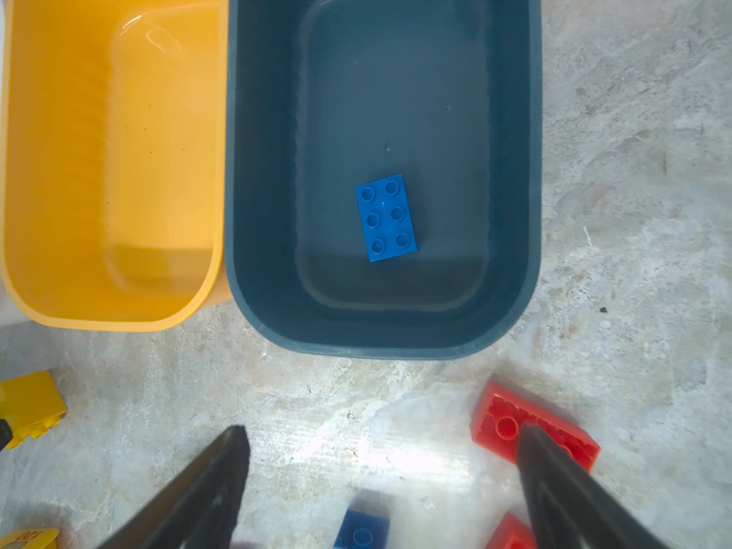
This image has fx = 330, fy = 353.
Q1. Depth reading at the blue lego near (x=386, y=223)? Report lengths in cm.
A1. 21.0 cm.

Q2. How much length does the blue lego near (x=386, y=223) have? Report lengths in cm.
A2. 4.8 cm.

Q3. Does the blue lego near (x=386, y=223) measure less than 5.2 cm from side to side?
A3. Yes.

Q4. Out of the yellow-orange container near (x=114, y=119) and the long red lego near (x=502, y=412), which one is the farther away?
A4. The yellow-orange container.

